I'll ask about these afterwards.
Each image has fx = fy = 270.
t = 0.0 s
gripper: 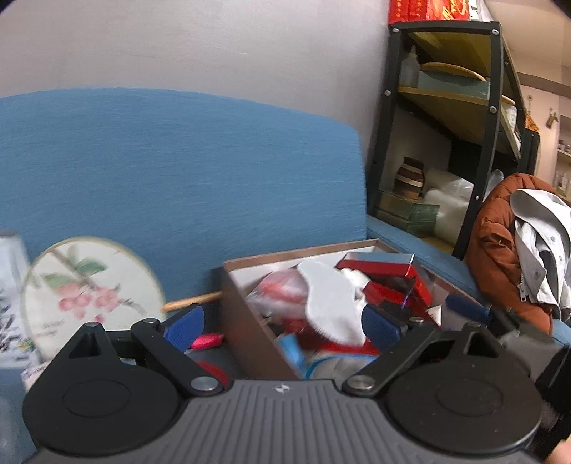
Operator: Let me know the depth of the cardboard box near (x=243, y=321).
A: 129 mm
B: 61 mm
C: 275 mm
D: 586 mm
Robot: C: 275 mm
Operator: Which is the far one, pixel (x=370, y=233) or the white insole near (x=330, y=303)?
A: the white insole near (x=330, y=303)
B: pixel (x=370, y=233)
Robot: B: pixel (x=370, y=233)
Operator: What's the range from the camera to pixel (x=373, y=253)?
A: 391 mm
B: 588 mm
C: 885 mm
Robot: A: 391 mm
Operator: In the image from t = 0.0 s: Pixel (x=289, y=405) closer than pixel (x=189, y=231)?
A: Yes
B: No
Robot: A: Yes
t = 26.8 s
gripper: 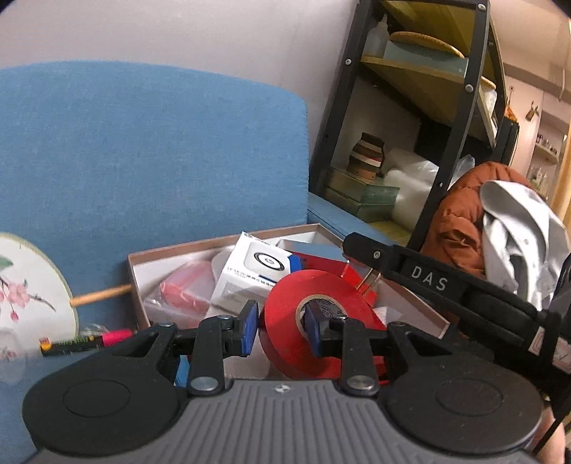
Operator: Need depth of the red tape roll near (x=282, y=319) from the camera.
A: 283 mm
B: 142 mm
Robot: B: 142 mm
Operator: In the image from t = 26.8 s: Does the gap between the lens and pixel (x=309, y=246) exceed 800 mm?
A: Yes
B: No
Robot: B: No
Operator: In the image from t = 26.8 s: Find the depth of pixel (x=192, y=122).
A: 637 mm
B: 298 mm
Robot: B: 298 mm
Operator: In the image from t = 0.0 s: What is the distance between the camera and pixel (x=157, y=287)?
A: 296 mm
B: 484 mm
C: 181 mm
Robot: A: 296 mm
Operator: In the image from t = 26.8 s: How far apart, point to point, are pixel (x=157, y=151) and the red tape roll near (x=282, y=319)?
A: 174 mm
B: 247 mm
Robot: B: 247 mm
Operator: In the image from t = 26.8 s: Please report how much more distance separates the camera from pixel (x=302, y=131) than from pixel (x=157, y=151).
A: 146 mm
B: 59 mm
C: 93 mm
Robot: A: 146 mm
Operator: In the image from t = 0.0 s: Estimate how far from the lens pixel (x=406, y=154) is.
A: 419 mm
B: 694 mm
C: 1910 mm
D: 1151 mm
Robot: B: 694 mm
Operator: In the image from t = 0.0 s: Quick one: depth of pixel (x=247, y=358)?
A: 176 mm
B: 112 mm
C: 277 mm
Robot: C: 277 mm
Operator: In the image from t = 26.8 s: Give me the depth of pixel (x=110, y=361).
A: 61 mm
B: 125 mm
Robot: A: 61 mm
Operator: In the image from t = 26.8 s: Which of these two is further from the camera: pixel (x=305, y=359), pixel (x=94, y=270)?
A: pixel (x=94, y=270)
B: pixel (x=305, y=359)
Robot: A: pixel (x=94, y=270)
